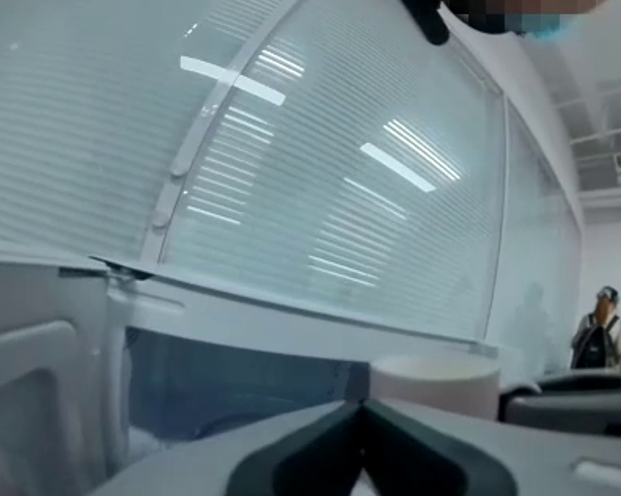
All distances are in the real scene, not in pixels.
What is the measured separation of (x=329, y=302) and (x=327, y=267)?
0.264 ft

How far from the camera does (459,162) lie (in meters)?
0.768

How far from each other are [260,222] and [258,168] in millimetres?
114

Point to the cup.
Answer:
(433, 382)

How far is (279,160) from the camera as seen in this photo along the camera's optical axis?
521 mm

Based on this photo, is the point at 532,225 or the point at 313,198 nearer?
the point at 313,198

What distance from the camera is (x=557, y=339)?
1.225m

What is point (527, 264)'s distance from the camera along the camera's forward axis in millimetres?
953

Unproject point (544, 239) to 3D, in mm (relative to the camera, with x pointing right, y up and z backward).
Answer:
(1475, 117, -1097)

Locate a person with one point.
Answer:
[599, 327]

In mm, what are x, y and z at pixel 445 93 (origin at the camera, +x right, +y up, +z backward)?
(506, 639, -788)

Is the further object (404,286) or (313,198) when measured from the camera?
(404,286)

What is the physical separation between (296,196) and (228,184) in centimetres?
14.3

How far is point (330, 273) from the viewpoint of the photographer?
1.781 feet

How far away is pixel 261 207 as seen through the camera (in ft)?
1.633

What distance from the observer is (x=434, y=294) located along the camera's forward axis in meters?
0.664

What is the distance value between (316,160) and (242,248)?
266 mm

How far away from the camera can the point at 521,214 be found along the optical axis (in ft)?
3.125

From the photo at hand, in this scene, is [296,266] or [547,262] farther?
[547,262]
